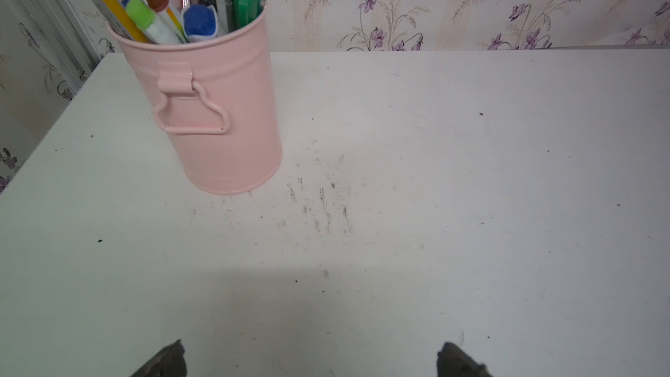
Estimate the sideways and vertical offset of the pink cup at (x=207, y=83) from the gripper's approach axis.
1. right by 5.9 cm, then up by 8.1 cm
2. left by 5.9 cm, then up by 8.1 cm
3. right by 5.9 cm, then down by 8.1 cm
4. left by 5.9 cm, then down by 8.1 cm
2
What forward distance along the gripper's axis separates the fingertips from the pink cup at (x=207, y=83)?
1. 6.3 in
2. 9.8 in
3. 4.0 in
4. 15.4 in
3
